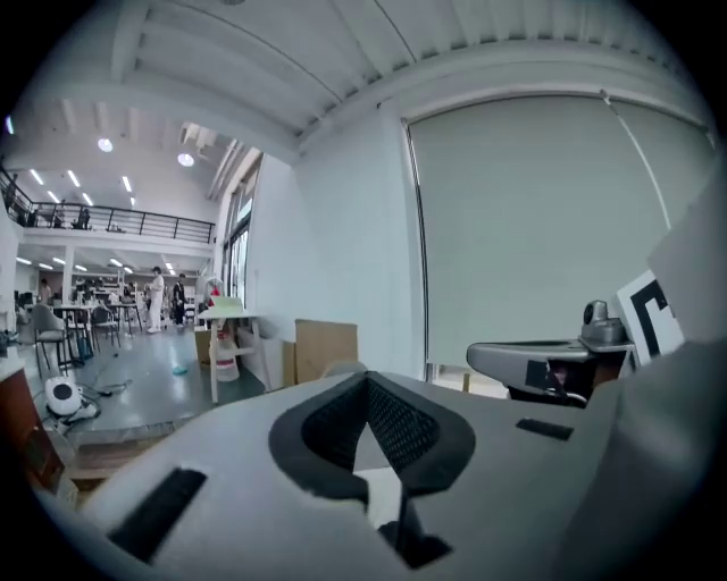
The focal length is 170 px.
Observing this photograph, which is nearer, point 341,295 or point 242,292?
point 341,295

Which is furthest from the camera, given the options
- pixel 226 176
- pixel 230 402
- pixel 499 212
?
pixel 226 176

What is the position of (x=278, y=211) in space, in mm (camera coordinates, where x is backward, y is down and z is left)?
(-1701, -869, 945)

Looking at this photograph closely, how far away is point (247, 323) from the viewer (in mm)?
2044

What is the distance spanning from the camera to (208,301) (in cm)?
349.0

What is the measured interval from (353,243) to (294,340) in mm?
1001

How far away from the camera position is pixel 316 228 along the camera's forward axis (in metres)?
1.30

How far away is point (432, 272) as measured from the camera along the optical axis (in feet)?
3.23

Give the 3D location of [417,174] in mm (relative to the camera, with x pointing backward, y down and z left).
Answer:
(-1029, -802, -373)

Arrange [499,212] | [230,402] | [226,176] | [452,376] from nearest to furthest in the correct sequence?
[499,212]
[452,376]
[230,402]
[226,176]

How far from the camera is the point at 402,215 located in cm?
86.7

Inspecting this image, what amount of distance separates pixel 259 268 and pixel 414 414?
2299 mm

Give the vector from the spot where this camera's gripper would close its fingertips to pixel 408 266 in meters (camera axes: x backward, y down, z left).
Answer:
(-0.736, -0.171, -0.218)

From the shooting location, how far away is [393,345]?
882 millimetres

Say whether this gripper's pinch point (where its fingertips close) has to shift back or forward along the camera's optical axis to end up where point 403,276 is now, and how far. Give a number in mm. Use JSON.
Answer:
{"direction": "forward", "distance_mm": 747}

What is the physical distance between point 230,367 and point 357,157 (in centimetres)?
227.6

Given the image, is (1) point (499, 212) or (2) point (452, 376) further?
(2) point (452, 376)

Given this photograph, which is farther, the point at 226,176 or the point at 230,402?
the point at 226,176

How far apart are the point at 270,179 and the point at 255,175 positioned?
2566 millimetres

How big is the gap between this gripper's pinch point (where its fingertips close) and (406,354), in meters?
0.81

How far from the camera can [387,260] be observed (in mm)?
924

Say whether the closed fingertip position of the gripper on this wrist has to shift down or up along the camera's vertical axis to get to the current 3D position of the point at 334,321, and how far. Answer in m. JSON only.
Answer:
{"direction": "down", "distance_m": 0.169}

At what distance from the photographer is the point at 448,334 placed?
92.2 centimetres

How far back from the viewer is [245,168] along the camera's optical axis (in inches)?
140.20

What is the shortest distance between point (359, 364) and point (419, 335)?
0.41 meters

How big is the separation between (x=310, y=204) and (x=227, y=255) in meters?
4.14

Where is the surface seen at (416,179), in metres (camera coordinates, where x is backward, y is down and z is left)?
(-1.030, -0.753, -0.361)
